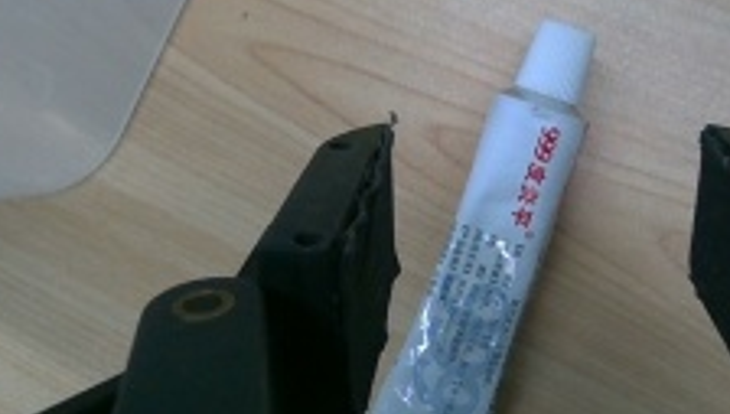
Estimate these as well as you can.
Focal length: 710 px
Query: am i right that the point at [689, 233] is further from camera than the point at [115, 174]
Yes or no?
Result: No
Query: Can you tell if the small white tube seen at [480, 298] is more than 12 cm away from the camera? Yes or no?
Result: Yes
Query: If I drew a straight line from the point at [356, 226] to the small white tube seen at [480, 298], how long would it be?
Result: 7.7 cm
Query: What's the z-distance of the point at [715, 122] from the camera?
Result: 15.3 cm
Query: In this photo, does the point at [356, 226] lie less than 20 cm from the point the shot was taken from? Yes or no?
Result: Yes
